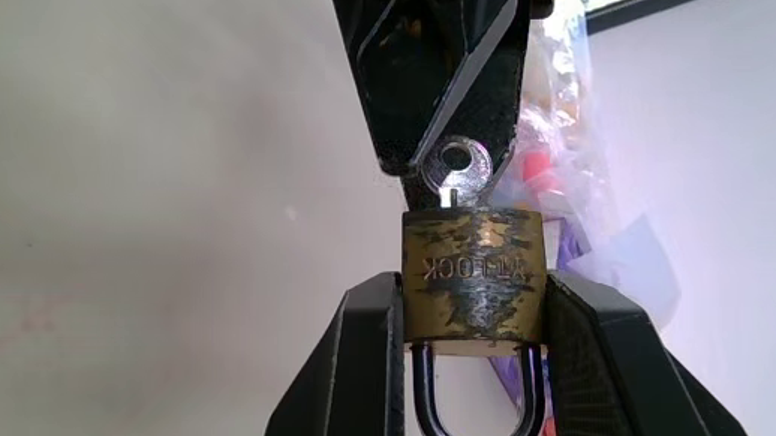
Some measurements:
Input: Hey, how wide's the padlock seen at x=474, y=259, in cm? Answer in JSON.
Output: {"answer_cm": 2.4}
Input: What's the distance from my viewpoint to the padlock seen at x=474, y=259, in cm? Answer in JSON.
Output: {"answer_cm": 9.6}
